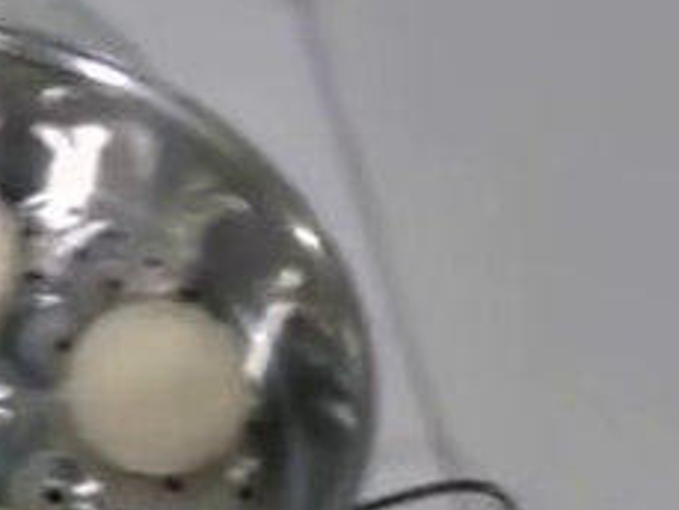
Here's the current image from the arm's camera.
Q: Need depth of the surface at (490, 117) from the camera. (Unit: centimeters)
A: 70.3cm
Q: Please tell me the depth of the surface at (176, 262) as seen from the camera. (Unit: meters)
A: 0.462m
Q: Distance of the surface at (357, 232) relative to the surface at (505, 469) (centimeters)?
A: 23.2cm
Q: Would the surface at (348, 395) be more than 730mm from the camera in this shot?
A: nope
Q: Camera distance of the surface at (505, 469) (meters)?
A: 0.635m
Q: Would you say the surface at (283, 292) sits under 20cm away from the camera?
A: nope
